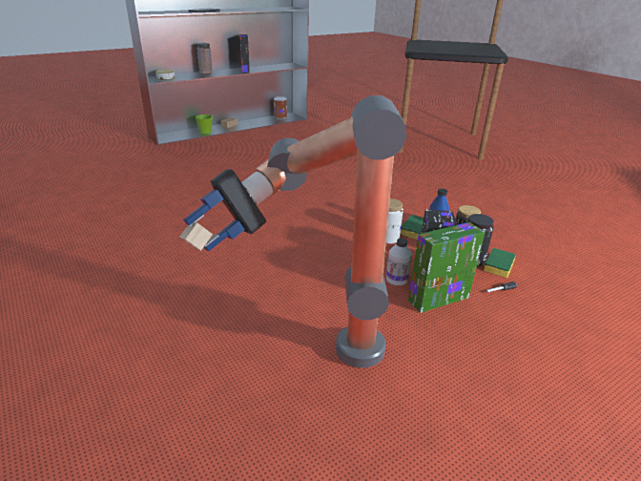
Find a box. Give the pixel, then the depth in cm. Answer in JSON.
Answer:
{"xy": [444, 266], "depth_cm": 117.8}

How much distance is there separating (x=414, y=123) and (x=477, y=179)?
0.813 meters

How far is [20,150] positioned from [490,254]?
2.123 meters

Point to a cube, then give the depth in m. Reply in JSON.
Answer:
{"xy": [196, 236], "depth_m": 0.915}

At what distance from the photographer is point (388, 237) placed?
59.31 inches

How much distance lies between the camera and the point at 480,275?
138.6cm

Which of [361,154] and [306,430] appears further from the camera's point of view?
[306,430]

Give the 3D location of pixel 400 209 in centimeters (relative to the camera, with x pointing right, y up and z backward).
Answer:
(25.2, 9.8, -146.8)

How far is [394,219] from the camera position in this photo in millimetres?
1475

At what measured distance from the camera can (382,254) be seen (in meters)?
0.939

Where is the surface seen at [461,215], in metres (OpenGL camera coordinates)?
(0.454, 0.081, -1.500)

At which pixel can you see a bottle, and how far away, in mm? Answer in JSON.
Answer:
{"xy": [399, 262], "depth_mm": 1292}

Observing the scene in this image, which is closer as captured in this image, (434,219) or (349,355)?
(349,355)

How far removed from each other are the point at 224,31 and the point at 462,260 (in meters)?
1.822

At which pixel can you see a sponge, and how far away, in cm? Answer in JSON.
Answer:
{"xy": [499, 262], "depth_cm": 139.4}

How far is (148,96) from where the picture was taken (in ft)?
7.104

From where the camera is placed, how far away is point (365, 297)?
960 mm

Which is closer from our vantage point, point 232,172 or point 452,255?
point 232,172

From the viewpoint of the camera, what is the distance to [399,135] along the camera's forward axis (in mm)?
783

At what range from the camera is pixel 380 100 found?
31.96 inches

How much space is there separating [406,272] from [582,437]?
565mm
